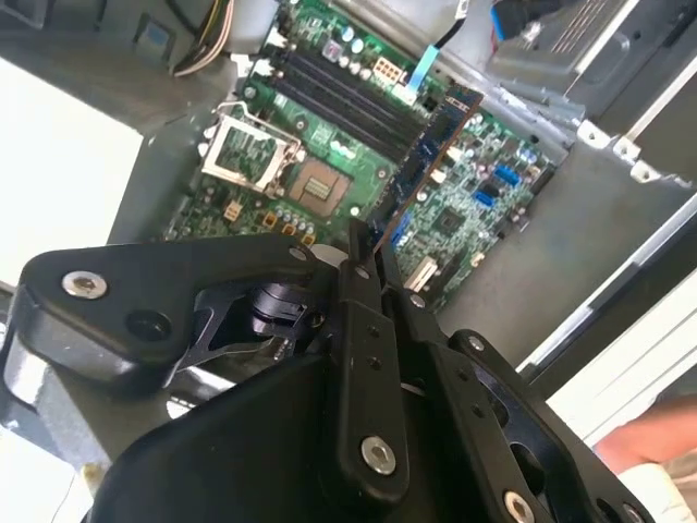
**Question:** what depth is the motherboard at 328,143 at
(in centimeters) No need to be exact. Answer in JSON.
**Answer:** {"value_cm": 34}

**Question:** Give me the depth of the ram at 430,147. (in centimeters) No need to be exact. Answer in JSON.
**Answer:** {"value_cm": 14}

**Question:** distance the motherboard at 328,143 and the ram at 430,147
(in centimeters) No need to be exact. Answer in JSON.
**Answer:** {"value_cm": 21}

**Question:** At what distance from the camera does pixel 83,435 appear, in centimeters? No need to be exact. Answer in JSON.
**Answer:** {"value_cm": 6}

